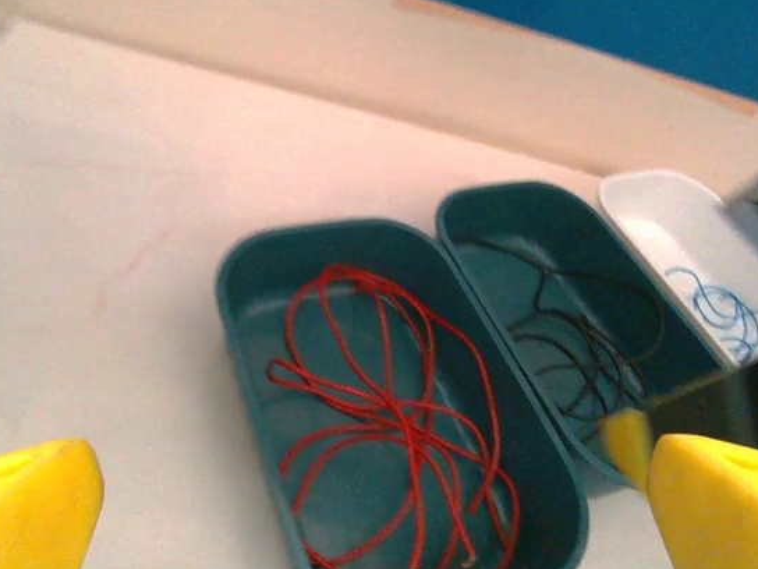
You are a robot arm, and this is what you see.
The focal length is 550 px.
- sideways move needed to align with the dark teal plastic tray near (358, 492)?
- left by 6 millimeters
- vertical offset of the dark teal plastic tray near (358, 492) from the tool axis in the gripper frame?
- down by 193 millimeters
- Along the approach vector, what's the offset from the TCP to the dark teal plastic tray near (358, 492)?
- 164 millimeters
